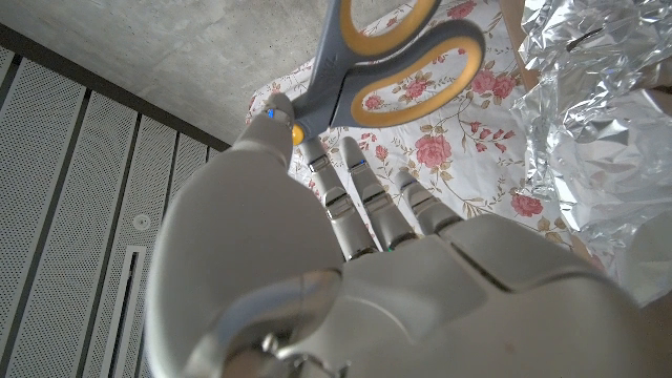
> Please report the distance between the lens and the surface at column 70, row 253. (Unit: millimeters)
921 mm
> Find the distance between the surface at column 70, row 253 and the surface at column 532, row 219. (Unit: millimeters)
1506 mm
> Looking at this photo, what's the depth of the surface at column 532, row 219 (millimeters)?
455 mm
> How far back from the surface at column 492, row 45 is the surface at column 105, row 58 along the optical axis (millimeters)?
434 mm
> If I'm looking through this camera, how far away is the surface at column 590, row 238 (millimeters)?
275 mm
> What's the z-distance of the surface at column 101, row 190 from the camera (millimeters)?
1030 mm
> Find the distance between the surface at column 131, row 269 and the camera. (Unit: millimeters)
1073 mm
